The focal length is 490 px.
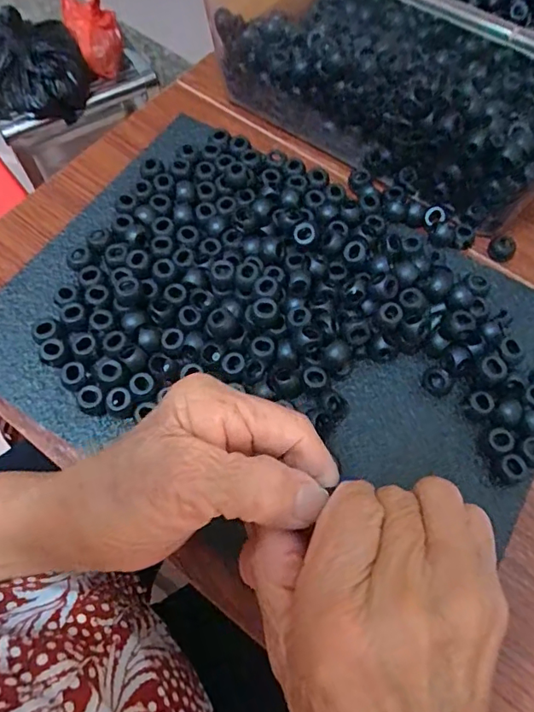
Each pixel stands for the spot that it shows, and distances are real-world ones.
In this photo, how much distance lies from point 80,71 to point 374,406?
871mm

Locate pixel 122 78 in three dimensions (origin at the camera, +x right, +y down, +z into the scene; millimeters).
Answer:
(-265, -508, 898)

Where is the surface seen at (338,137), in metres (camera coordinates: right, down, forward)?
(0.054, -0.165, 0.370)

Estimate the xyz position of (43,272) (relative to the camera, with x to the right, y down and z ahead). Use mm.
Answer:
(-149, -55, 326)

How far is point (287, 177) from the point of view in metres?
0.35

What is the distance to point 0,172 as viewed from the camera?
0.77 metres

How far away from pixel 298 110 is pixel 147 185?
0.13m

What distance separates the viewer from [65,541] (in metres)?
0.18

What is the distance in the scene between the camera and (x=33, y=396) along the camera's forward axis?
291 mm

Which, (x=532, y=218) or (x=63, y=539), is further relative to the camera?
(x=532, y=218)

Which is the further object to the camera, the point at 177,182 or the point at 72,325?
the point at 177,182

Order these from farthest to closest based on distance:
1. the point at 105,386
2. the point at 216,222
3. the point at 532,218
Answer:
1. the point at 532,218
2. the point at 216,222
3. the point at 105,386

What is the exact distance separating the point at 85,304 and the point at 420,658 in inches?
10.04

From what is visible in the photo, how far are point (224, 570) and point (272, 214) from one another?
22.5cm

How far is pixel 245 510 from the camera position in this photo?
0.17 metres

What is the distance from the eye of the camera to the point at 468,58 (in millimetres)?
403

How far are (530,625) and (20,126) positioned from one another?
98.9 centimetres

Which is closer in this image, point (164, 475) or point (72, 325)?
point (164, 475)

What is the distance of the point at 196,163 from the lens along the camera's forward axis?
0.35 metres

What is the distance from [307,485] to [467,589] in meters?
0.06

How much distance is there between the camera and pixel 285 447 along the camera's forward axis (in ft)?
0.63

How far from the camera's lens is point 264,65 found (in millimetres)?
358

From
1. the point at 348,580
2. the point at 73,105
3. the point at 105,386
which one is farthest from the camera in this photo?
the point at 73,105
